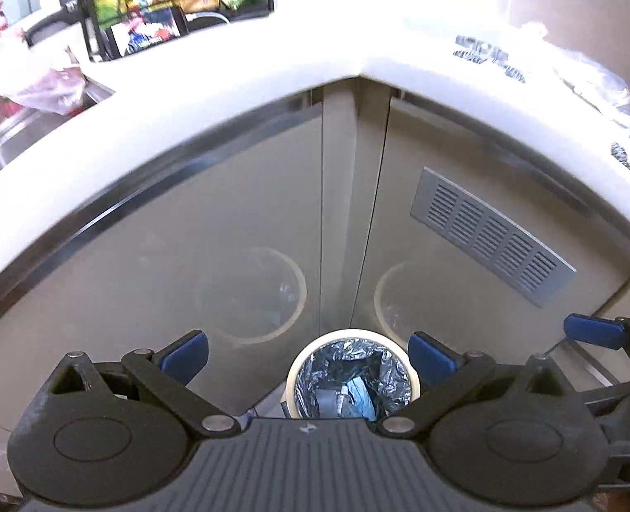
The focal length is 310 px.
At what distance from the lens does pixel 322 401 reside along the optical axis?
688mm

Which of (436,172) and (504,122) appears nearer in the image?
(504,122)

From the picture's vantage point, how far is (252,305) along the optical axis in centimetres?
48.0

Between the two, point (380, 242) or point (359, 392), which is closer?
point (380, 242)

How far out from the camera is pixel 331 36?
30.8 centimetres

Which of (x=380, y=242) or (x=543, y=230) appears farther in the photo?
(x=380, y=242)

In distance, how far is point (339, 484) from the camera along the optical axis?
0.042 m

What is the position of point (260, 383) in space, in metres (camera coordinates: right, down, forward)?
(-0.137, 0.322, 0.719)

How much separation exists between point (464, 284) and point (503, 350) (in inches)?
5.73

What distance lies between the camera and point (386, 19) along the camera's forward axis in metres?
0.420

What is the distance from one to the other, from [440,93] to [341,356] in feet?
2.000

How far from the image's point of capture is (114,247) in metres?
0.233

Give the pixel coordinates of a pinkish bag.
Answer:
(49, 84)

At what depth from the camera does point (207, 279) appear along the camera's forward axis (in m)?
0.362

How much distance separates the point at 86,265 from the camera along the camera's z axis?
0.216 meters

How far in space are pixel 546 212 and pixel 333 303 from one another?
21.49 inches

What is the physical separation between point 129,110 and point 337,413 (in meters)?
0.734

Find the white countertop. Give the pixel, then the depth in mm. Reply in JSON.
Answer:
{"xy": [243, 88], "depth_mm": 233}

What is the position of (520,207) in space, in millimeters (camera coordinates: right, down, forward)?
(237, -56, 291)
